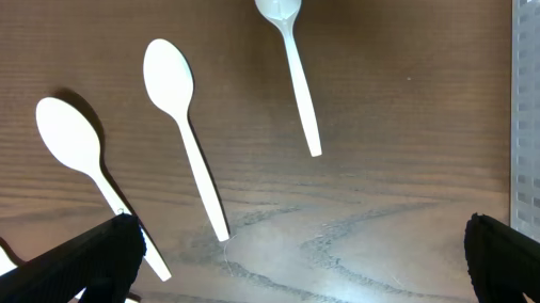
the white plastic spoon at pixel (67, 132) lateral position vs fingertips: 0.181 metres left.
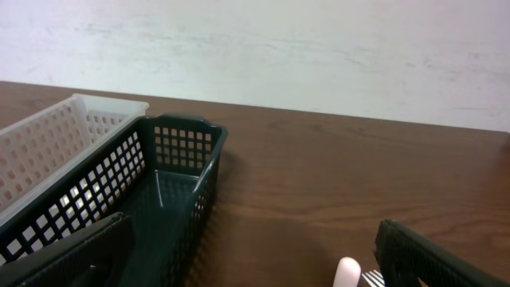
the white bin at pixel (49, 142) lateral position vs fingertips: 0.284 metres left.
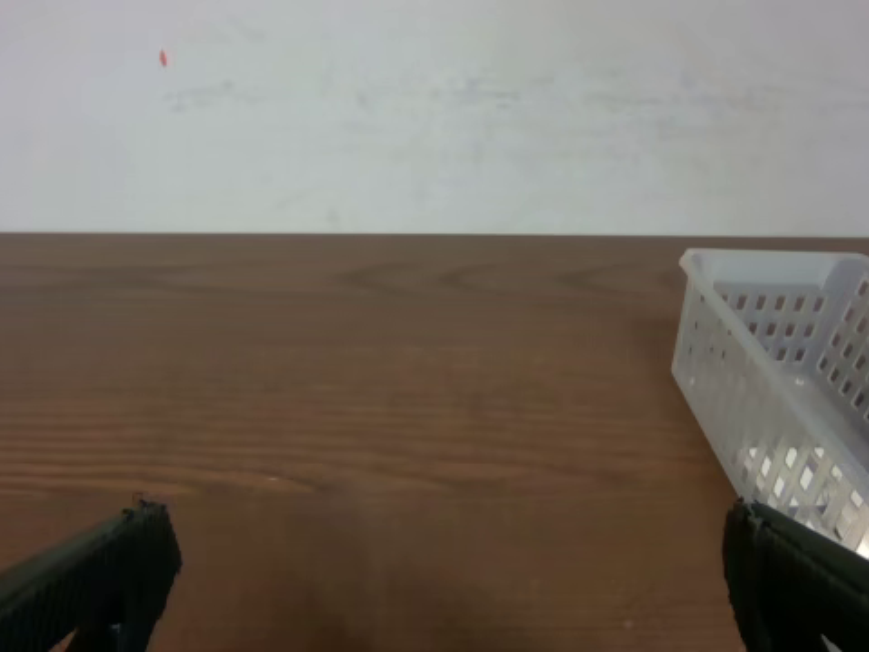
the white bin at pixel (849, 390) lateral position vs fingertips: 0.266 metres right.
